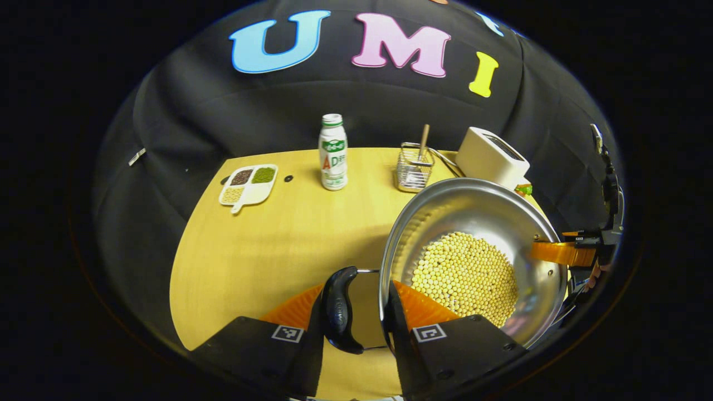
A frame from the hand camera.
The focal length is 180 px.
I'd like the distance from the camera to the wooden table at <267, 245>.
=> 0.320 m
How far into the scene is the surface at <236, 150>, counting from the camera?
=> 0.540 m
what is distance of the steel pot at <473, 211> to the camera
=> 0.214 m
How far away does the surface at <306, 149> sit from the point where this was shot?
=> 0.629 m
